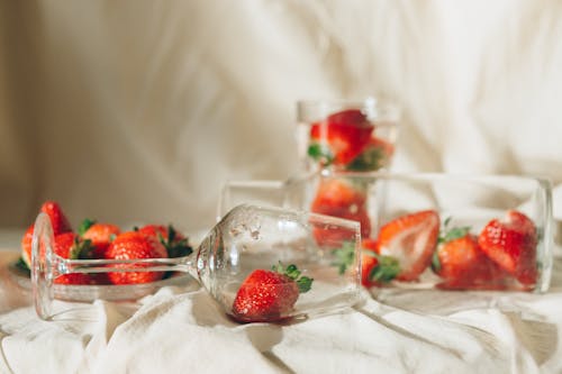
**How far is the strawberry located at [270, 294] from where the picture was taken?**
67.4 centimetres or so.

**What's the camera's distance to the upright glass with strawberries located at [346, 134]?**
The upright glass with strawberries located at [346, 134] sits about 85.4 centimetres away.

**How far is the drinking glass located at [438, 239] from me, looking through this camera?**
Somewhere near 77.0 centimetres.

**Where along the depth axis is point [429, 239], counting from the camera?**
It's 76.6 centimetres away.

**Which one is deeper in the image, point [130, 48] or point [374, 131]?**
The farther one is point [130, 48].

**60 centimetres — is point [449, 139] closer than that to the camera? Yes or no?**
No.

